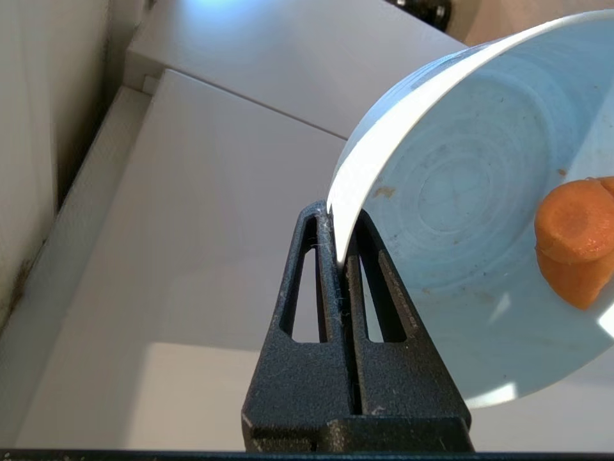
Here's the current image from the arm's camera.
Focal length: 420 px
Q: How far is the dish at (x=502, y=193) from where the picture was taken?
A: Looks like 7.1 in.
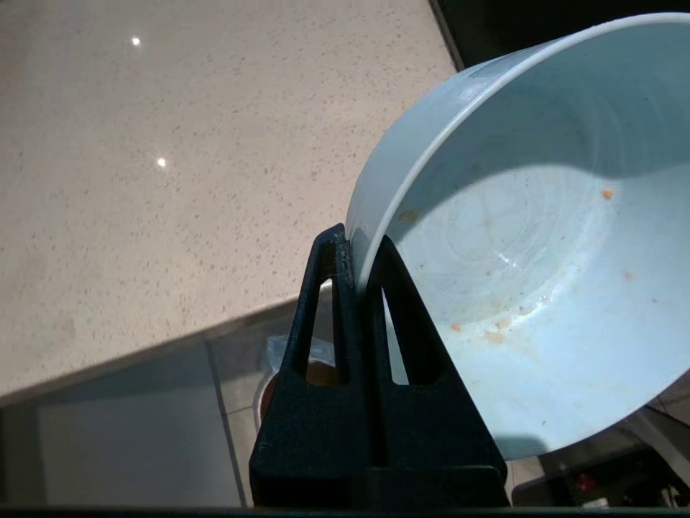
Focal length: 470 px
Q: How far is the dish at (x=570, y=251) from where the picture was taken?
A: Looks like 7.9 in.
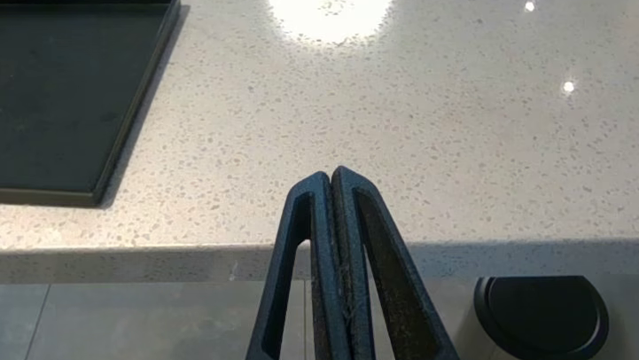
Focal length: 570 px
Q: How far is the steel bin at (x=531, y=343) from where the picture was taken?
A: Looks like 31.1 in.
